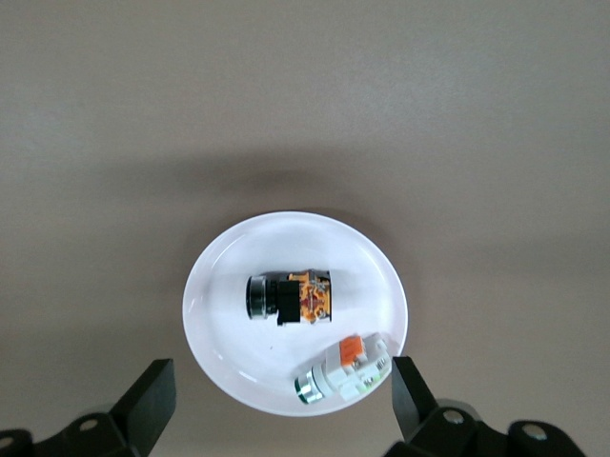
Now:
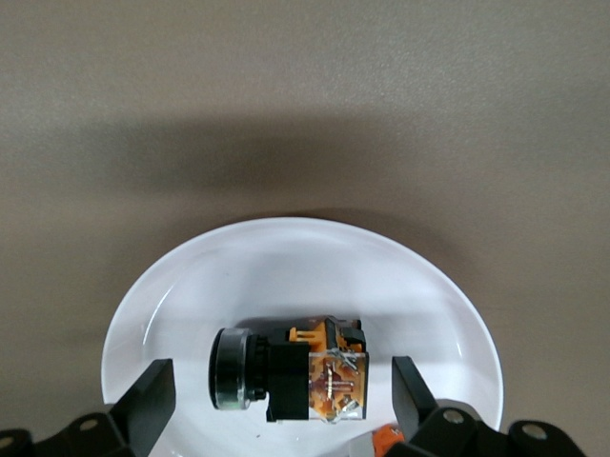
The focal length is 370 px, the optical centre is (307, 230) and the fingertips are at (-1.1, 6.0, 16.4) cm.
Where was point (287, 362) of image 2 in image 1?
[287, 290]
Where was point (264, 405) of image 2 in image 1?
[276, 315]
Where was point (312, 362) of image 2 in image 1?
[301, 288]
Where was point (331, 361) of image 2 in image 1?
[311, 288]
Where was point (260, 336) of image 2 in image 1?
[272, 280]
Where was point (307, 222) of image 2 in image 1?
[298, 214]
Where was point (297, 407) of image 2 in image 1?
[294, 316]
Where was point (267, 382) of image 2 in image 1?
[277, 301]
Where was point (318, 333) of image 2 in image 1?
[305, 276]
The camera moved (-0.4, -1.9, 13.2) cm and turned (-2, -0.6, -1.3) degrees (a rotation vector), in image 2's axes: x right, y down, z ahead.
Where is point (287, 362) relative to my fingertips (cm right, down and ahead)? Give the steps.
In image 1: (287, 290)
Lens distortion: small
Without the rotation = (287, 290) rotated by (2, 0.6, 1.3) degrees = (290, 276)
Disparity in y = 276 − 362 = -86 px
Pixels from centre = 276 − 230 = 46 px
Depth = (focal length × move down − pixels from centre × move ahead) / disparity = (370 × (-1.9) − 46 × 13.2) / (-86) = (-703 − 607.2) / (-86) = -1310.2 / (-86) = 15.2 cm
Right of the camera = (x − centre x) × depth / focal length = (287 − 307) × 15.2 / 370 = -0.8 cm
Down from the camera = (y − centre y) × depth / focal length = (362 − 230) × 15.2 / 370 = 5.4 cm
Offset = (right, down, depth) − fingertips = (-0.8, 5.4, 15.2) − (-1.1, 6.0, 16.4) = (0.3, -0.6, -1.2) cm
Between the fingers? yes
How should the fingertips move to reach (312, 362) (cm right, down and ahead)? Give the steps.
In image 1: (301, 288)
Lens distortion: small
Without the rotation = (301, 288) rotated by (2, 0.6, 1.3) degrees = (304, 275)
Disparity in y = 275 − 362 = -87 px
Pixels from centre = 275 − 230 = 45 px
Depth = (focal length × move down − pixels from centre × move ahead) / disparity = (370 × (-1.9) − 45 × 13.2) / (-87) = (-703 − 594) / (-87) = -1297 / (-87) = 14.9 cm
Right of the camera = (x − centre x) × depth / focal length = (312 − 307) × 14.9 / 370 = 0.2 cm
Down from the camera = (y − centre y) × depth / focal length = (362 − 230) × 14.9 / 370 = 5.3 cm
Offset = (right, down, depth) − fingertips = (0.2, 5.3, 14.9) − (-1.1, 6.0, 16.4) = (1.3, -0.7, -1.5) cm
Between the fingers? yes
